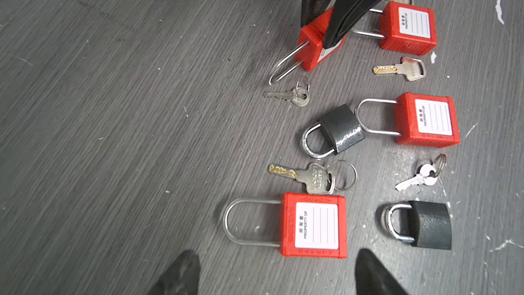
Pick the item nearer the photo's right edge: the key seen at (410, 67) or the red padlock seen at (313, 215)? the key
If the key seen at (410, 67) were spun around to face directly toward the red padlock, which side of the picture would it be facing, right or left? left
